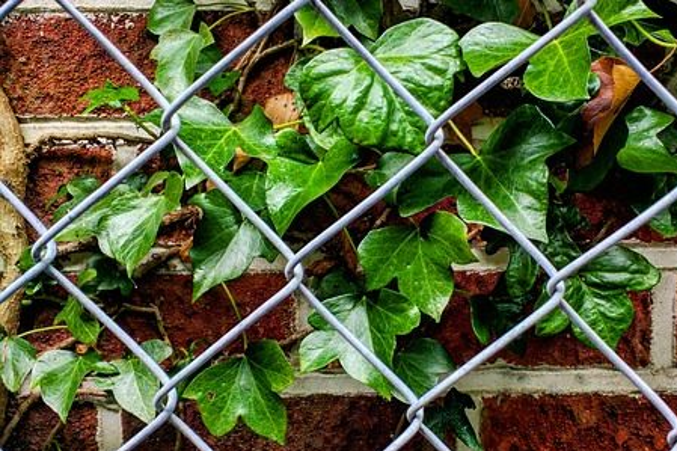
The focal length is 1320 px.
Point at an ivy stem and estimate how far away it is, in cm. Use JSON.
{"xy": [235, 312], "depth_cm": 81.9}
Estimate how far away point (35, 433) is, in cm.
83.1
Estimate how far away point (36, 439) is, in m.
0.831
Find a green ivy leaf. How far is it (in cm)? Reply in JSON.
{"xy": [373, 97], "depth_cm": 66.1}
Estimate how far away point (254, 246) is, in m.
0.753
